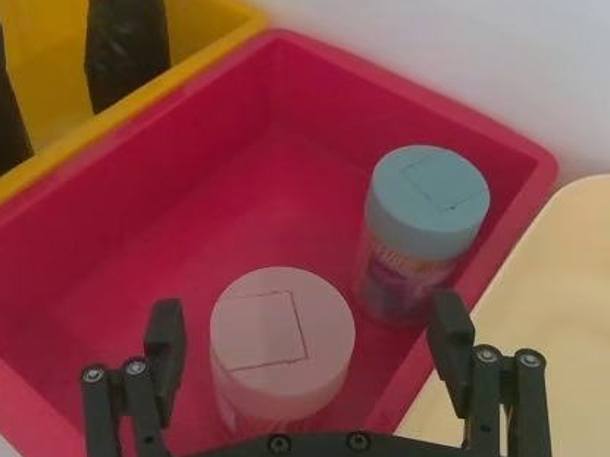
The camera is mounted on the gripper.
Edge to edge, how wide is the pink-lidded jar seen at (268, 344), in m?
I'd say 0.047 meters.
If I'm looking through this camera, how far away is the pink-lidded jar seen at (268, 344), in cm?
I'd estimate 18.8 centimeters.
